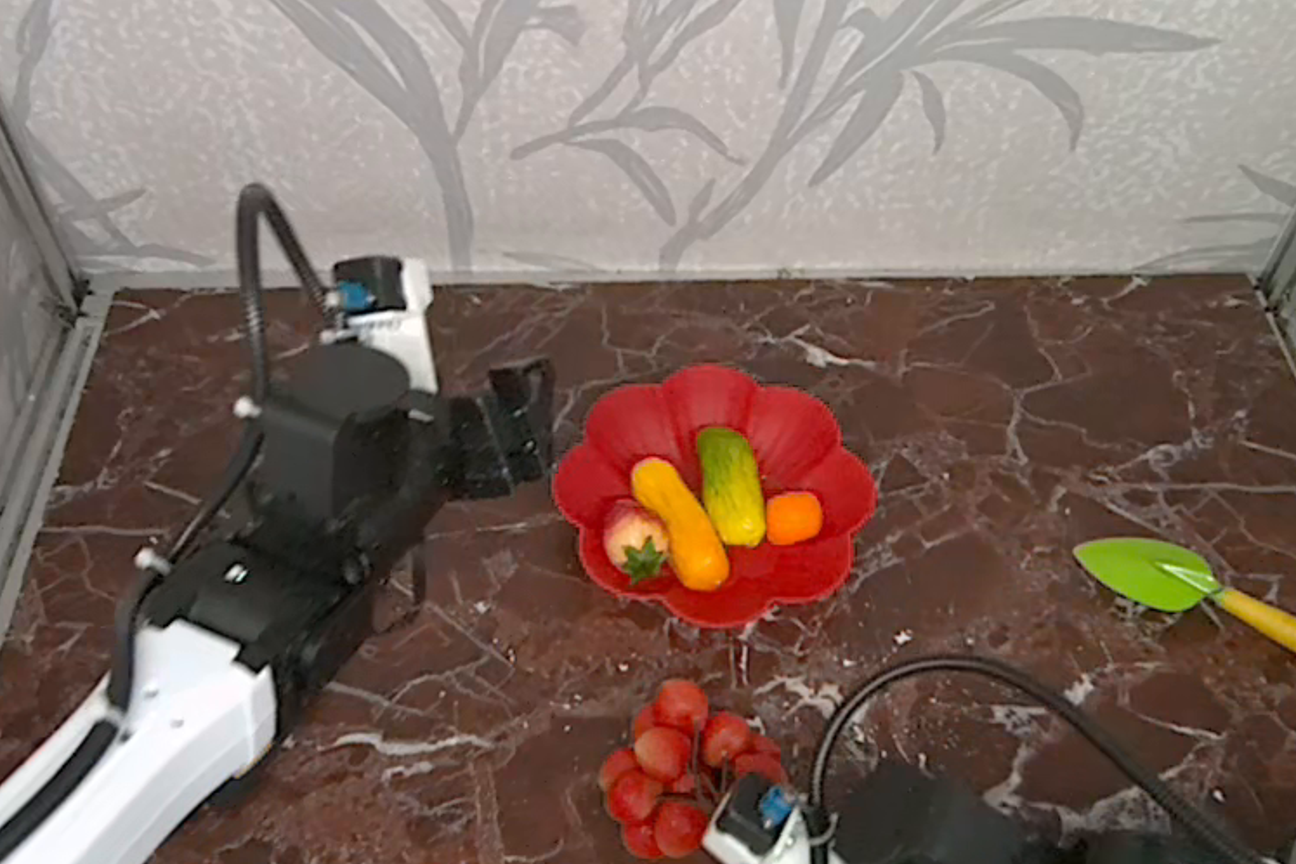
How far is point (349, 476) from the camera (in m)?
0.593
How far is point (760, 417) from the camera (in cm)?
109.1
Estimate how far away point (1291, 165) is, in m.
1.188
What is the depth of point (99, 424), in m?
1.137
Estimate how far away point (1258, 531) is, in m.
1.065
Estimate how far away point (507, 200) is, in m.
1.212
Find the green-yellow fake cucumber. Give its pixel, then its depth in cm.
(729, 467), 104.4 cm
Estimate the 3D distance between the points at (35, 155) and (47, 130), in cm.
3.3
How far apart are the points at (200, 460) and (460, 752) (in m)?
0.365
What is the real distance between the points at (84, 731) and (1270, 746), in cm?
83.5
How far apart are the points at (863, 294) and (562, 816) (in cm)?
58.3
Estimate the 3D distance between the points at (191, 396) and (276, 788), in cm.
39.3
